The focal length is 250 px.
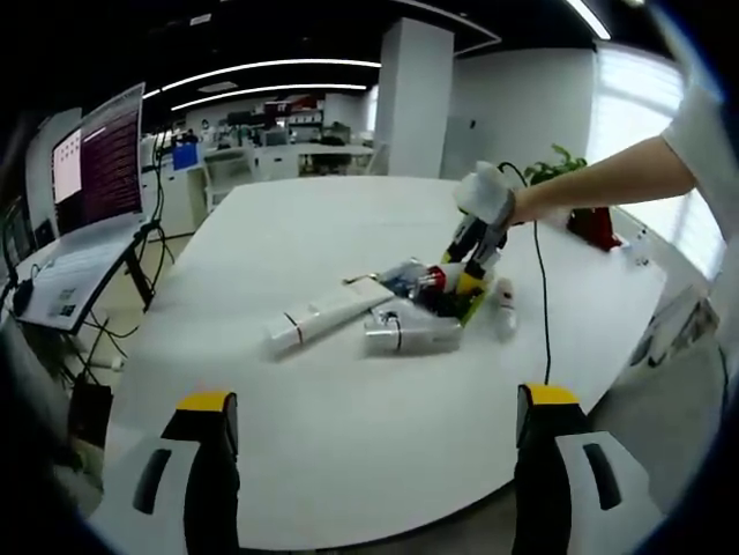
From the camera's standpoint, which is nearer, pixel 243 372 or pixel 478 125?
pixel 243 372

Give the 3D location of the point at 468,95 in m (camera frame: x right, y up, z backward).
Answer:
(1.395, 2.710, -2.716)

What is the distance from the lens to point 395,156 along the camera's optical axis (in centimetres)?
272.8

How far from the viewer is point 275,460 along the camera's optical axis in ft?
0.539

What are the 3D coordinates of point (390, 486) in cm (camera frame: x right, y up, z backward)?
(1.4, -18.2, -15.6)

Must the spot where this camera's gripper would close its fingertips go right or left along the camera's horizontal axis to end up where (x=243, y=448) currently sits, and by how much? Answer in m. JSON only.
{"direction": "left", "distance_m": 0.124}

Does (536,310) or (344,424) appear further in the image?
(536,310)

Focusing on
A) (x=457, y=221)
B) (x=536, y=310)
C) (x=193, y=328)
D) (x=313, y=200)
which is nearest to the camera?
(x=193, y=328)

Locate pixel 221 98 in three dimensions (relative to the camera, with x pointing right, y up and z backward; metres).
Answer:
(-3.364, 3.903, -3.481)

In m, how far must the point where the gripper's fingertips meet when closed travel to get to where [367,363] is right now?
0.156

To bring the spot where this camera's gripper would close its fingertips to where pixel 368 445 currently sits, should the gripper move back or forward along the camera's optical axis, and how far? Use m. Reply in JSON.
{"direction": "forward", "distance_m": 0.066}

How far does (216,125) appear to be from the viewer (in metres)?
3.772

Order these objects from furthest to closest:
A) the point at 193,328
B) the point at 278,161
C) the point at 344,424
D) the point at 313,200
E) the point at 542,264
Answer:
1. the point at 278,161
2. the point at 313,200
3. the point at 542,264
4. the point at 193,328
5. the point at 344,424

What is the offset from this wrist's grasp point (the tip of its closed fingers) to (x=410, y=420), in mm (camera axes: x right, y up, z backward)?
(39, -93, -91)

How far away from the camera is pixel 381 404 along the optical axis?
0.755 feet

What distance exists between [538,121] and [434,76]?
1.350 m

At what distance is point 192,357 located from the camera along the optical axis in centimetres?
24.0

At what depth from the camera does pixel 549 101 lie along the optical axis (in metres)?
1.641

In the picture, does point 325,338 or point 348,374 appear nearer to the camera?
point 348,374

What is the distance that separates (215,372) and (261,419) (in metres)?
0.088

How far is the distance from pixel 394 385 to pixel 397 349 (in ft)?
0.162

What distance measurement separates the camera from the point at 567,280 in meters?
0.466

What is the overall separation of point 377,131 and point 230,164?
6.822 ft

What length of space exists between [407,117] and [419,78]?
22.32 inches

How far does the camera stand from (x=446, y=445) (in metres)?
0.190

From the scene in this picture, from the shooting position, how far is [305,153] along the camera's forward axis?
209.6 centimetres

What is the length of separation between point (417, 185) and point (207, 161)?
1614mm
